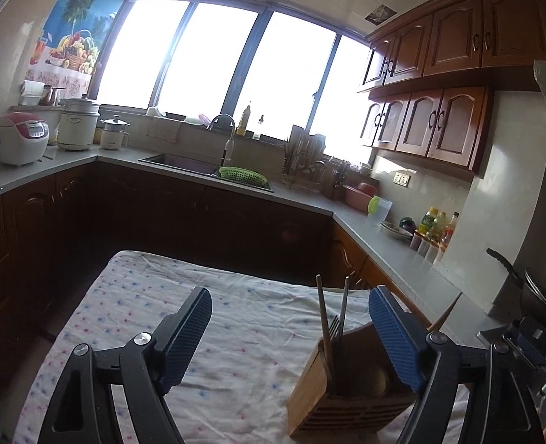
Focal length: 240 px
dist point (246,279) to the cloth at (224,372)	27 cm
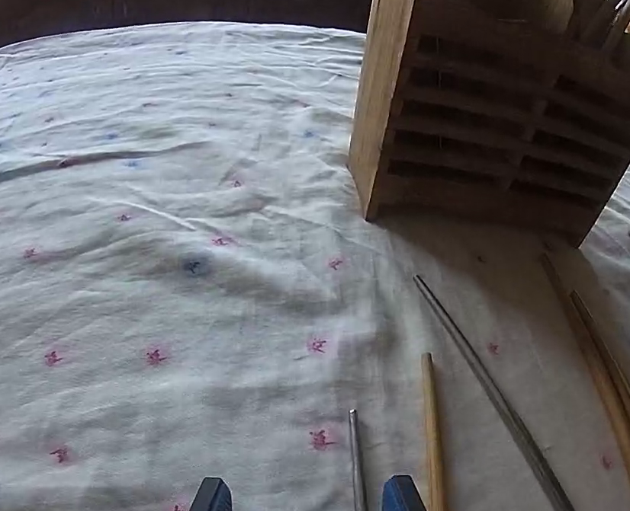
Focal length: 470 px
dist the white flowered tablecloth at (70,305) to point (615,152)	27 cm
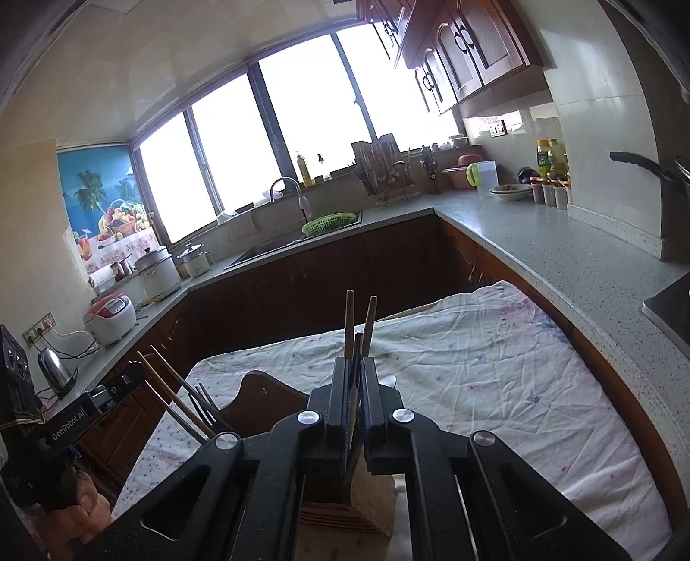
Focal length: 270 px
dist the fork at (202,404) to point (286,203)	162 cm
